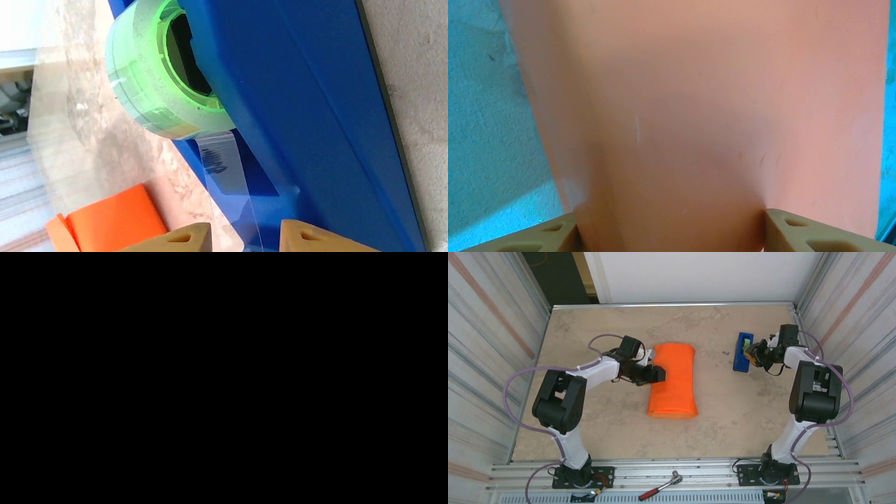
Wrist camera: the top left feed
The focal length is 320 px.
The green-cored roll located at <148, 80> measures 2.4 cm across.
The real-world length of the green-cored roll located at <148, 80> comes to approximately 3.9 cm.
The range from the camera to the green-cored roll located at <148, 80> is 7.8 cm.
